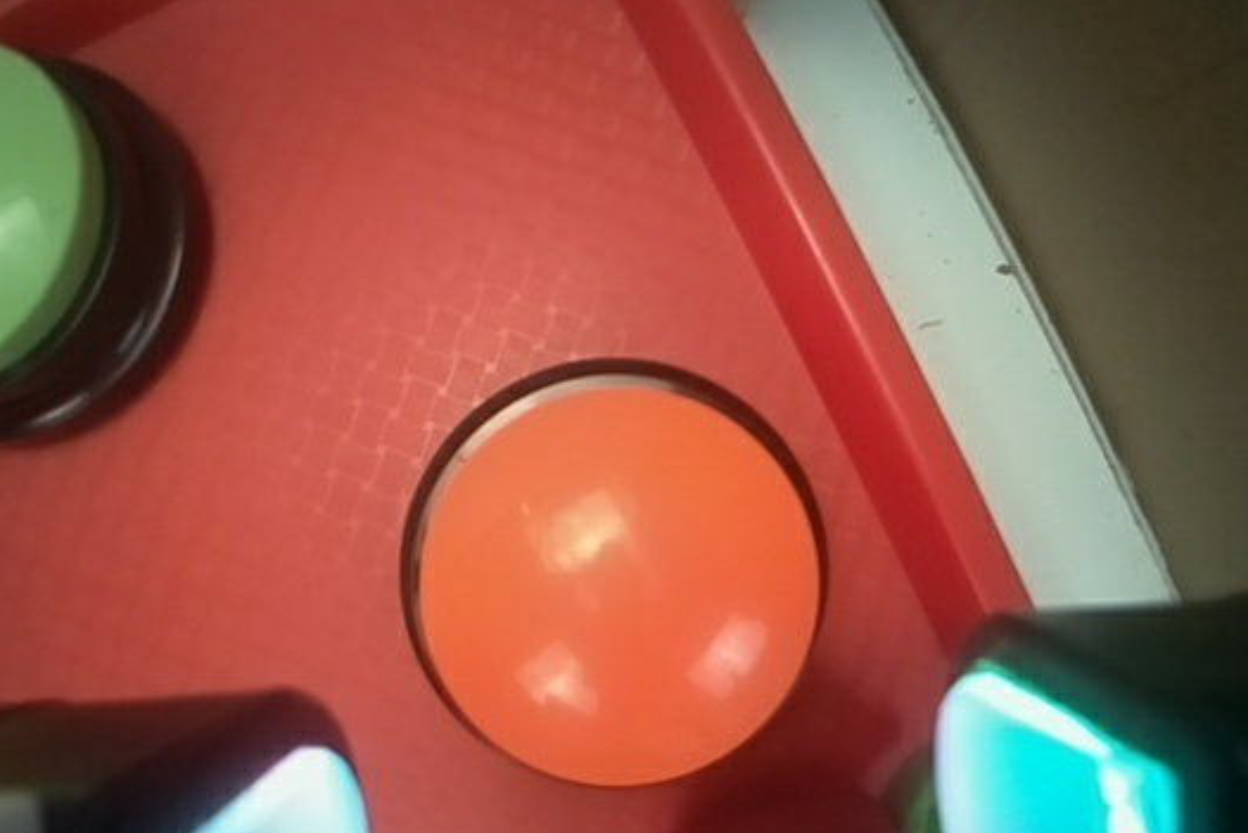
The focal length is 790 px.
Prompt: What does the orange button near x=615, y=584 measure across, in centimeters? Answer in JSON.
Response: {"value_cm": 7.6}

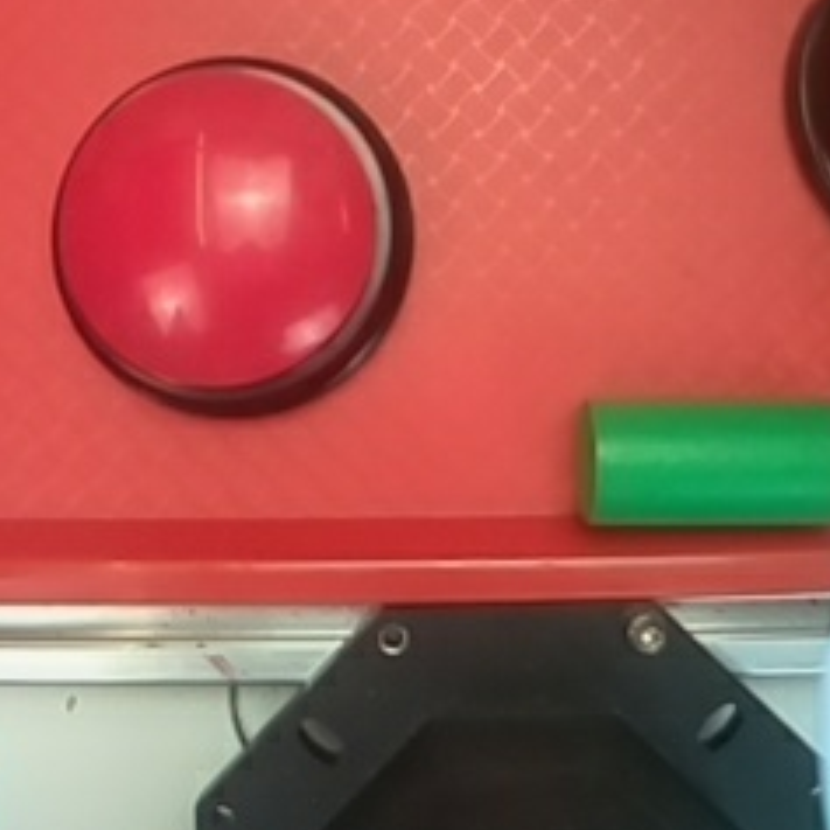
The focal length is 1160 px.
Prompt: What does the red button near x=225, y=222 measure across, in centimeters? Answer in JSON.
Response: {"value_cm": 8.1}

